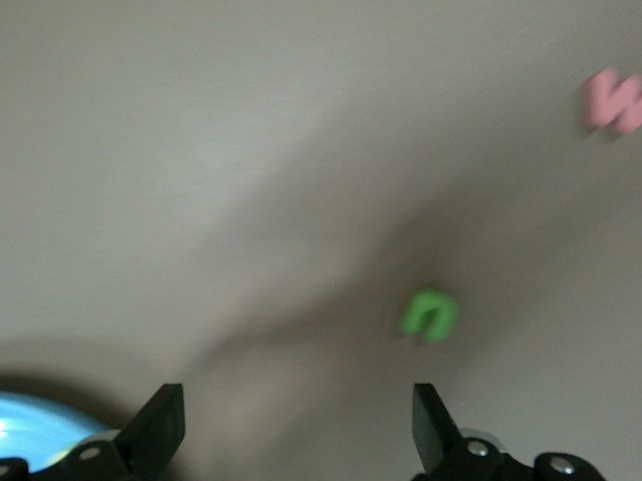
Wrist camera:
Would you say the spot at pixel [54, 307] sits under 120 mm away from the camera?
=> no
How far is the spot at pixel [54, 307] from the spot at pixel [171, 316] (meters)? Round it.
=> 0.06 m
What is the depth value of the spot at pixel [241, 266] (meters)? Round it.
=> 0.21 m
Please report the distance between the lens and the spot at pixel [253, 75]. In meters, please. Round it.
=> 0.19 m
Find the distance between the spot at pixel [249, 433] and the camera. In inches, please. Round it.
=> 9 in
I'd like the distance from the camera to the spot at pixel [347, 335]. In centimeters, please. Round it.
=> 22 cm
